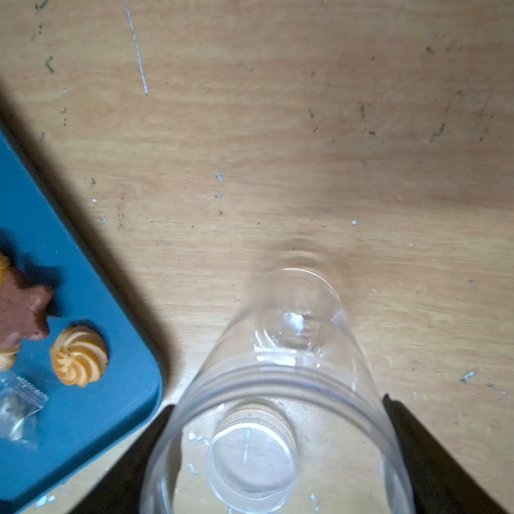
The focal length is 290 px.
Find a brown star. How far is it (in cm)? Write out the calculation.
Position in the image: (16, 307)
Opposite edges: (4, 272), (35, 340)
Apparent size = sqrt((35 - 4)**2 + (340 - 272)**2) = 75 px
True size ~ 4.9 cm
Distance from the camera = focal length * true size / apparent size = 290 * 4.9 / 75 = 18.9 cm
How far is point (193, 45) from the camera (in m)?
0.183
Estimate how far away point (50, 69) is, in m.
0.196
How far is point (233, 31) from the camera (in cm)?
17.9
